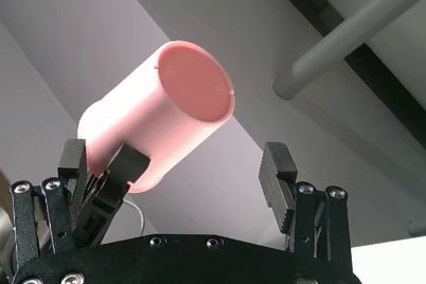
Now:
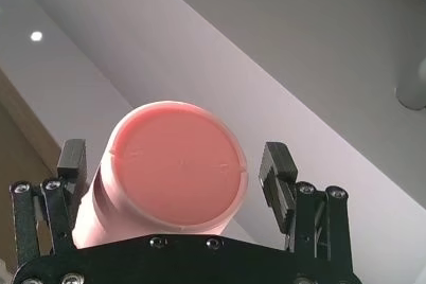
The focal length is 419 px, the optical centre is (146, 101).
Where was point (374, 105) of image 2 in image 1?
[256, 90]
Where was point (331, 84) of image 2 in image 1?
[226, 68]
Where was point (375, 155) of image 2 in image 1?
[252, 129]
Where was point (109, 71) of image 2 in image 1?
[12, 24]
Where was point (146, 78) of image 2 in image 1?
[54, 38]
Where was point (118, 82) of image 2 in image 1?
[20, 37]
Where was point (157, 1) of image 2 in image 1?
out of view
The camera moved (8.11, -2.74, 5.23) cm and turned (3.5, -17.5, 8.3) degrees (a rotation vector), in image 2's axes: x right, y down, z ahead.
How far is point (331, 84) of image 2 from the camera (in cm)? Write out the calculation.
In image 1: (226, 68)
Lens distortion: small
Without the rotation = (226, 68) rotated by (-3.5, 17.5, -8.3) degrees = (366, 69)
Disparity in x = 366 − 331 = 35 px
Pixels from centre = 366 − 146 = 220 px
Depth = (focal length × move right − pixels from centre × move ahead) / disparity = (419 × 8.11 − 220 × 5.23) / 35 = (3398.09 − 1150.6) / 35 = 2247.49 / 35 = 64.2 cm
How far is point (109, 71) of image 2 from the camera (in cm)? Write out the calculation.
In image 1: (12, 24)
Lens distortion: small
Without the rotation = (12, 24) rotated by (-3.5, 17.5, -8.3) degrees = (137, 63)
Disparity in x = 137 − 109 = 28 px
Pixels from centre = 137 − 146 = -9 px
Depth = (focal length × move right − pixels from centre × move ahead) / disparity = (419 × 8.11 − (-9) × 5.23) / 28 = (3398.09 − (-47.07)) / 28 = 3445.16 / 28 = 123.0 cm
